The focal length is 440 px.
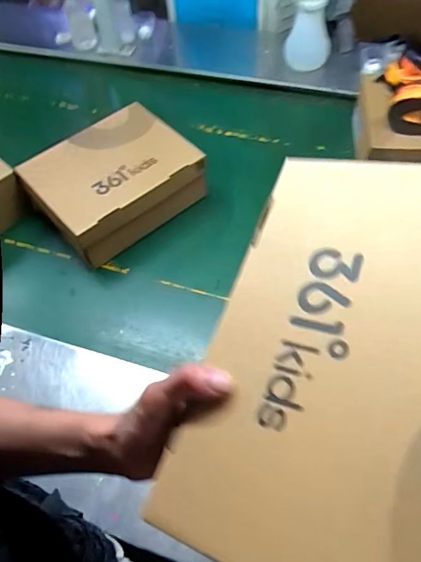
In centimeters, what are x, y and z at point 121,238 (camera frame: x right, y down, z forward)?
(-16.8, -8.1, 83.0)

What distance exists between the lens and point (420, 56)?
32.57 inches

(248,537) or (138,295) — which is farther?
(138,295)

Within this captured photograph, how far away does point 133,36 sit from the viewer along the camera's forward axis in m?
1.190

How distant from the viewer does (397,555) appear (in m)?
0.226

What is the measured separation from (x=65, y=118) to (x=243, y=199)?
0.550 m

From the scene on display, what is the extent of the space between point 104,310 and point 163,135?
354 millimetres

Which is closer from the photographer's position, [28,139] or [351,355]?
[351,355]

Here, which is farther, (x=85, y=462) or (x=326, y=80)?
(x=326, y=80)

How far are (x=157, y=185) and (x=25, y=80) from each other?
67.2 centimetres

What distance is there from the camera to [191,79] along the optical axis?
3.710ft

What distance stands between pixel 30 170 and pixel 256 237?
61.7 cm

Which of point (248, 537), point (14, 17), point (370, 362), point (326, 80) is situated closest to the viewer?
point (248, 537)

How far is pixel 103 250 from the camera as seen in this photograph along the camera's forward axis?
816mm

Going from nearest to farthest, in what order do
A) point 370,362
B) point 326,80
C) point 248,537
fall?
1. point 248,537
2. point 370,362
3. point 326,80

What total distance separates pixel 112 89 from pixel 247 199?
48.9cm

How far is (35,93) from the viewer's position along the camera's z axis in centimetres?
117.4

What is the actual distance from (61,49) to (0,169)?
52.8 cm

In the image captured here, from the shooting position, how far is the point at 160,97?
1131mm

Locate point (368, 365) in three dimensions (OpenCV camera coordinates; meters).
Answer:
(0.099, 0.053, 0.276)

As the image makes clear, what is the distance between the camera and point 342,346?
28.5 centimetres

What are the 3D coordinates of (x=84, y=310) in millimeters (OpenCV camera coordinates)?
(-241, 56, 837)

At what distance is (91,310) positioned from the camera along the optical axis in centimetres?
83.6
